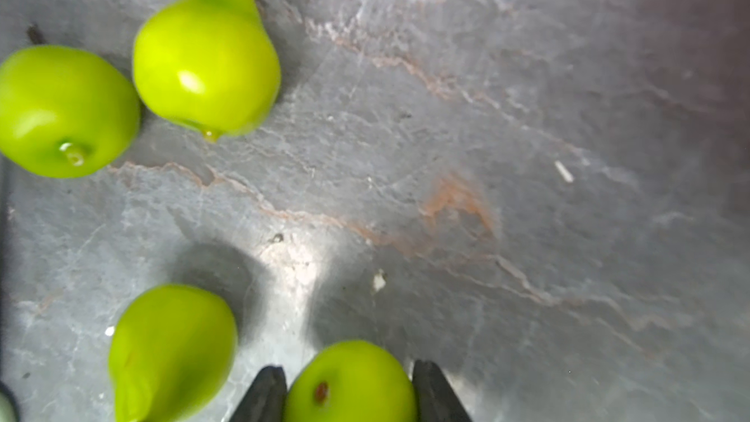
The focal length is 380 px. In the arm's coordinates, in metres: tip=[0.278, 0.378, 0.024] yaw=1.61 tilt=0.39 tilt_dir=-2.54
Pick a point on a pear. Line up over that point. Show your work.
Pear: pixel (174, 333)
Going straight down, the gripper lands at: (350, 383)
Gap right in the picture ≈ -0.043 m
Gap up in the picture ≈ 0.013 m
Picture right, in the arm's axes = (cos(yaw), sin(yaw)) = (cos(1.61), sin(1.61)) = (-0.039, 0.999)
Picture up, in the arm's axes = (-sin(yaw), cos(yaw)) = (-0.999, -0.039)
Move = gap right * picture right + gap up * picture up = -0.043 * (-0.039, 0.999) + 0.013 * (-0.999, -0.039) = (-0.011, -0.043) m
New position = tip + move = (0.278, 0.378) + (-0.011, -0.043) = (0.267, 0.335) m
Length of the move = sqrt((-0.011)^2 + (-0.043)^2) = 0.044 m
Lined up before the move (within 0.02 m)? 0.044 >= 0.02, so no
